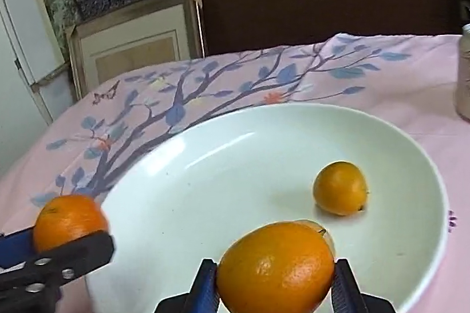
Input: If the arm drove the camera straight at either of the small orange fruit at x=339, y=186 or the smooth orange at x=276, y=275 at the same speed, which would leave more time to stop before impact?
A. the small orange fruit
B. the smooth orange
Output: A
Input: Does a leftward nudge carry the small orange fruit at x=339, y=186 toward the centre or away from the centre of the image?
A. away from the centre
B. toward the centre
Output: B
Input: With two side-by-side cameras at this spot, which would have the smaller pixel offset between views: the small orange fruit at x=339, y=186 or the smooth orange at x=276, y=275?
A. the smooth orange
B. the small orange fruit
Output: B
